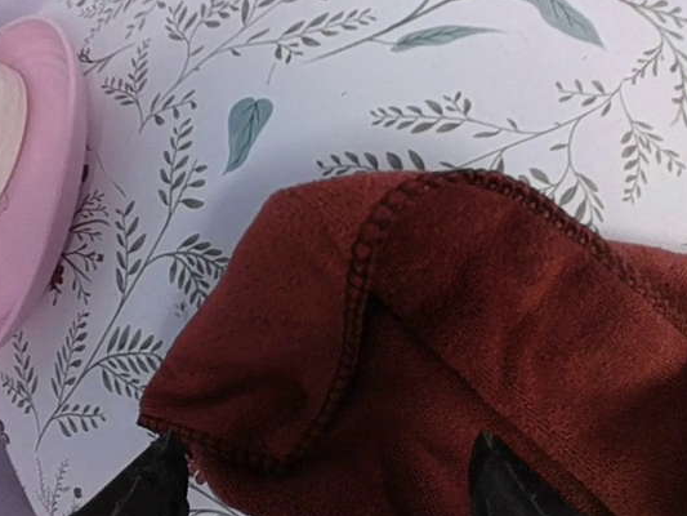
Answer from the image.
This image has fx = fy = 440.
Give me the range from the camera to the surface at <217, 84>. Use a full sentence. From where the picture was taken, the surface at <217, 84> is about 6.6in away.
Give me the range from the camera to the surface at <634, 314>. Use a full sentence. From where the picture was taken, the surface at <634, 314> is about 4.0in away.
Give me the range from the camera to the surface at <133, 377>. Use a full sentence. From where the picture was taken, the surface at <133, 377> is about 6.4in away.
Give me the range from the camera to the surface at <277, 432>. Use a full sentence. From where the picture was taken, the surface at <277, 432> is about 5.1in away.
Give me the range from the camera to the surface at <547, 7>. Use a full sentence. From where the picture was taken, the surface at <547, 7> is about 5.3in away.
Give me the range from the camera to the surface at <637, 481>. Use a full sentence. From where the picture was taken, the surface at <637, 481> is about 3.8in away.
